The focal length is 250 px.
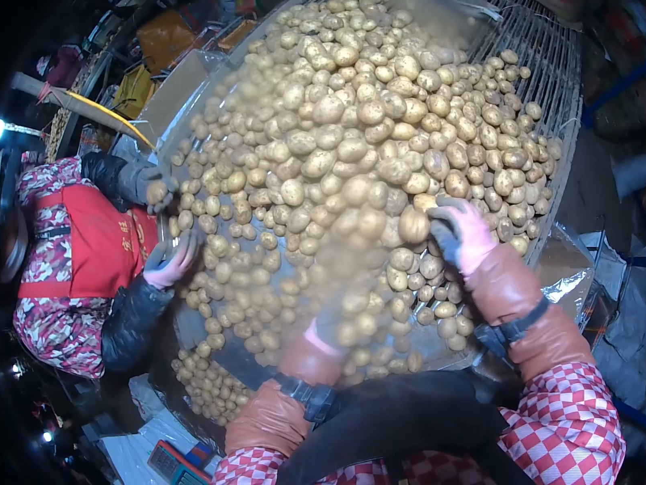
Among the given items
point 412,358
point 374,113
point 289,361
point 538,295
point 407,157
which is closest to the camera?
point 538,295

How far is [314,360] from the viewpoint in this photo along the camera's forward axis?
0.391 meters

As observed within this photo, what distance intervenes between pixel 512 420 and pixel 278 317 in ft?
1.658

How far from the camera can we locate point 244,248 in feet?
1.954

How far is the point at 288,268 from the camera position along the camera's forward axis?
56.4 centimetres

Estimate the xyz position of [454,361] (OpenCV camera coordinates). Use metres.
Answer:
(0.288, 0.273, 0.455)

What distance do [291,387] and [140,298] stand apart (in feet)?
1.144

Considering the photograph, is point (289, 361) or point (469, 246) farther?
point (289, 361)

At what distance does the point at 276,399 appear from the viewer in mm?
340

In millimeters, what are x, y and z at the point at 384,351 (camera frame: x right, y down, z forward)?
(133, 245, 506)

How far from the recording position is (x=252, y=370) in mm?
587

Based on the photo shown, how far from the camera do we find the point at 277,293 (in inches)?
22.22

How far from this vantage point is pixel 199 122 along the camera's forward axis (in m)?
0.596

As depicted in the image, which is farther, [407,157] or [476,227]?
[407,157]

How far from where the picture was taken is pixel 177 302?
606mm

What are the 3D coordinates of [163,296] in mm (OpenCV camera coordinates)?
(-346, 113, 442)

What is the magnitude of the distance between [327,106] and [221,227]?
39.9 centimetres

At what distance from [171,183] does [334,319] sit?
0.470m

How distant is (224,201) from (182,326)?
0.383m

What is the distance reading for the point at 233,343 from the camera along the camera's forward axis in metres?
0.600

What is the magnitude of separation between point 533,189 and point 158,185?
0.838 m

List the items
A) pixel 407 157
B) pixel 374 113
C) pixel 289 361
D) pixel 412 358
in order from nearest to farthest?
pixel 374 113 < pixel 407 157 < pixel 412 358 < pixel 289 361
